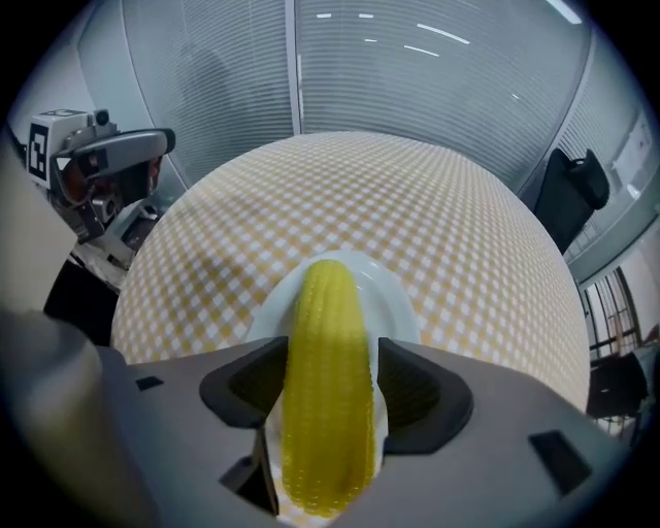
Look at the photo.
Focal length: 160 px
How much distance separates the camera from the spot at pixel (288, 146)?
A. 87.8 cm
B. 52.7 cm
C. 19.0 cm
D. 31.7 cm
D.
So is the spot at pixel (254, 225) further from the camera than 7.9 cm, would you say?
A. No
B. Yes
B.
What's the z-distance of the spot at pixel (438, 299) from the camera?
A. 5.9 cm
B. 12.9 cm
B.
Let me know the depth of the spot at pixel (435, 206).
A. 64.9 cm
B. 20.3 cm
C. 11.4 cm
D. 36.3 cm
B.
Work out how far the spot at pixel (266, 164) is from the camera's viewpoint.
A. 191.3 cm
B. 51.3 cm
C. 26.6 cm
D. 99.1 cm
C.
